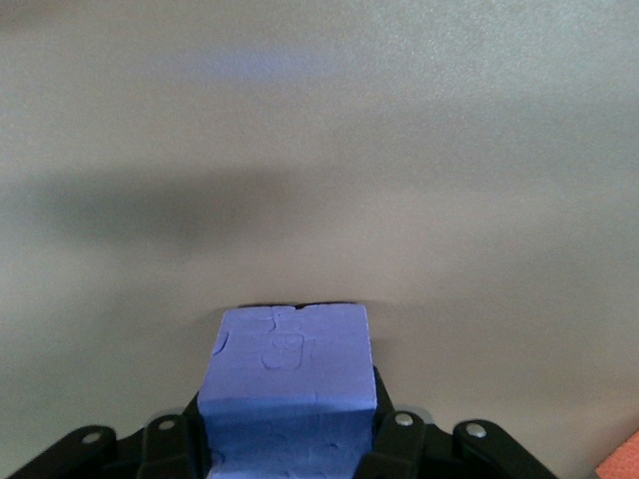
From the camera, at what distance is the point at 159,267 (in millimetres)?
169

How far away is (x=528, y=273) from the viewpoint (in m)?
0.170

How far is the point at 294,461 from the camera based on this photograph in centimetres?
12.0

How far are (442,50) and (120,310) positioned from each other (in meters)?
0.175

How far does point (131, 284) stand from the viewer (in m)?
0.172

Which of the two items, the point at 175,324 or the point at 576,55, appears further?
the point at 175,324

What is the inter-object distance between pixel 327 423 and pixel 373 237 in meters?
0.077

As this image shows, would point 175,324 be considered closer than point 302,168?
No

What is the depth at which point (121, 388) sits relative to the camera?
19.1 cm

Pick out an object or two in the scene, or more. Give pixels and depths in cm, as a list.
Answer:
- dark purple matte foam cube [288, 364]: 13.1 cm

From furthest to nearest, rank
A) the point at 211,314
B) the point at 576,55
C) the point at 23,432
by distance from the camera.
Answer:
the point at 23,432 → the point at 211,314 → the point at 576,55

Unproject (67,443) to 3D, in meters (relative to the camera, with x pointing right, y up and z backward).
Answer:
(-0.068, -0.054, -0.102)

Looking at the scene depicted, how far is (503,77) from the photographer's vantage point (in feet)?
0.472

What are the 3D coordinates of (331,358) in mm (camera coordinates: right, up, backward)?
(3, -41, -134)

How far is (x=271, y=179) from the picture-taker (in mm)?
157

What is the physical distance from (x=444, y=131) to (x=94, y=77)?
5.32 inches

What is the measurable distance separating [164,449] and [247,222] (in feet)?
0.292

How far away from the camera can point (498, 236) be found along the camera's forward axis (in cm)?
16.4
